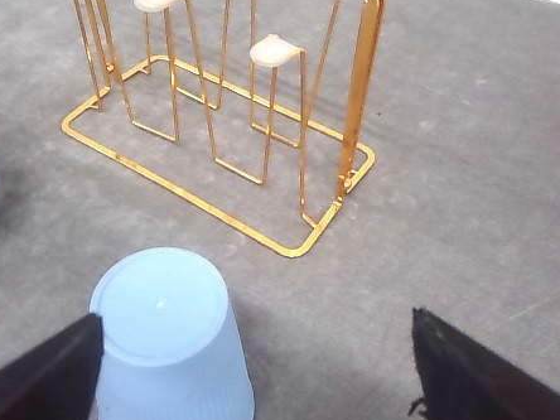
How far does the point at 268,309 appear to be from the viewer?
1.176 feet

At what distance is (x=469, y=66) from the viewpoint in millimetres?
546

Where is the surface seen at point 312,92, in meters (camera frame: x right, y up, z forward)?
(0.028, 0.103, 0.500)

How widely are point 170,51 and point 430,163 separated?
0.714 ft

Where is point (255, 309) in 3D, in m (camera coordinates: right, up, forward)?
(-0.015, -0.062, 0.358)

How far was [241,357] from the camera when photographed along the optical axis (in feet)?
0.916

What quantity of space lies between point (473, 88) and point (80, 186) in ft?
1.156

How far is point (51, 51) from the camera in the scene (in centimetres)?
52.0

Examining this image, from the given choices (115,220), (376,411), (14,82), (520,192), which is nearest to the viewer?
(376,411)

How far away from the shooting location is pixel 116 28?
554 millimetres

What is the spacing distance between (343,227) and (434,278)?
0.069 metres

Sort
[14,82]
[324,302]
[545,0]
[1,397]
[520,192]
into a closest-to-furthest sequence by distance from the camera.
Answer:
1. [1,397]
2. [324,302]
3. [520,192]
4. [14,82]
5. [545,0]

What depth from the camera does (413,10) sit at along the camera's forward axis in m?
0.606

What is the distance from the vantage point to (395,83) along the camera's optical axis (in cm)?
52.1

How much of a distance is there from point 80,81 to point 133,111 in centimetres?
6.5

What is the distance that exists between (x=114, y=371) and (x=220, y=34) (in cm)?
40.7

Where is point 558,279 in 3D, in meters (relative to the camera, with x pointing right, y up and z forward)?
(0.184, -0.046, 0.389)

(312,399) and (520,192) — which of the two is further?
(520,192)

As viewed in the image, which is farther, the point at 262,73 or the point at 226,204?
the point at 262,73

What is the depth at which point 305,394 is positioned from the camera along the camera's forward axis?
1.067 feet

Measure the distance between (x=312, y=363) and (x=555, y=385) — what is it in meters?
0.140

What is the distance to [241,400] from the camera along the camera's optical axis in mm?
285
